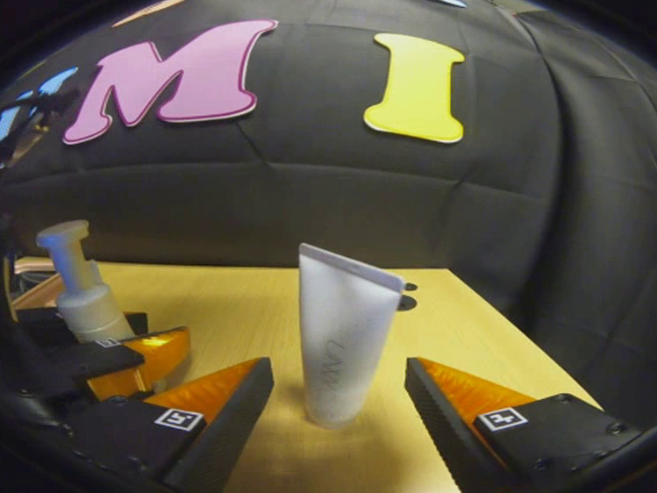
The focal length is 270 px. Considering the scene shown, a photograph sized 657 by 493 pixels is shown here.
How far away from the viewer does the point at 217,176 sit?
15.10 inches

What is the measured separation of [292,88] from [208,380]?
0.420 meters

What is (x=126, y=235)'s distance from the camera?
15.93 inches

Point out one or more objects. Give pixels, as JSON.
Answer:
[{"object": "white tube", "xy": [341, 339]}]

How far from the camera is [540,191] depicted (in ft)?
1.464

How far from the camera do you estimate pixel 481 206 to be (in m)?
0.461

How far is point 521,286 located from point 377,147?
1.784 feet

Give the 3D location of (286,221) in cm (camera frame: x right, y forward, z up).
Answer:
(-7.1, 44.2, 4.8)

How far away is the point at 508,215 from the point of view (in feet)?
1.555

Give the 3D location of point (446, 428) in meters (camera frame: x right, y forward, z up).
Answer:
(0.044, 0.067, -0.075)

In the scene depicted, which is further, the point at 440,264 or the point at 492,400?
the point at 440,264

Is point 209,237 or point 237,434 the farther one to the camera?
point 209,237

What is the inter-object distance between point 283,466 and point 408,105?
21.04 inches

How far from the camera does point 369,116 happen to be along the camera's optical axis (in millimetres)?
366

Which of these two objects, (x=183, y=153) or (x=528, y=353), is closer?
(x=528, y=353)

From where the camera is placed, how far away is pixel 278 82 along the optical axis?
12.59 inches

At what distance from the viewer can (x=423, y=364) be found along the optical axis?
12.2 cm

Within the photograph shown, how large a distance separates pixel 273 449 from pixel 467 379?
0.159 m
